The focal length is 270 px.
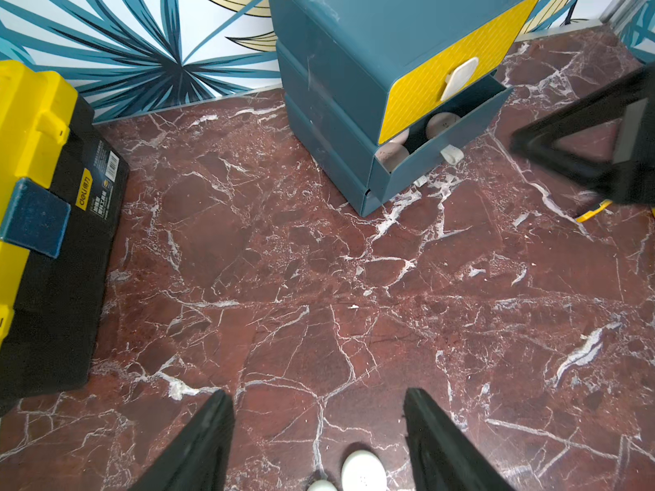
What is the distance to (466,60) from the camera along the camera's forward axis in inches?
10.65

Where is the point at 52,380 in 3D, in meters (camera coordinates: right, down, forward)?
(-0.306, 0.141, 0.293)

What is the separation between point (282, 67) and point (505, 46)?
255 millimetres

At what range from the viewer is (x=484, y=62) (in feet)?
0.965

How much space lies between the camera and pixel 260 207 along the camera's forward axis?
0.436m

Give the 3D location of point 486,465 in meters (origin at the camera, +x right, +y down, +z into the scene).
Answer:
(0.035, 0.046, 0.063)

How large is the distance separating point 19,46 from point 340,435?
685 millimetres

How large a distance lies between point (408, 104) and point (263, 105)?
334mm

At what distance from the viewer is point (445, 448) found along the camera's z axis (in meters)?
0.068

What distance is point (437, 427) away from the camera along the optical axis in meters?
0.075

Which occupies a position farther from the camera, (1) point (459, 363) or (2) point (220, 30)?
(2) point (220, 30)

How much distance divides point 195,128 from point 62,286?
0.311 m

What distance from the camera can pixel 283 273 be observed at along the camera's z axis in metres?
0.399

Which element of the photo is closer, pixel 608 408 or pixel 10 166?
pixel 10 166

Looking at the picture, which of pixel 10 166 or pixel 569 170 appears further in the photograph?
pixel 10 166

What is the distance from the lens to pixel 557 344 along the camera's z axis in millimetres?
370

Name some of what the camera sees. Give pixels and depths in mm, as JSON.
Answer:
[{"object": "ajar drawer", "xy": [409, 168], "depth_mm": 343}]

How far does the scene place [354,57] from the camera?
0.804 feet
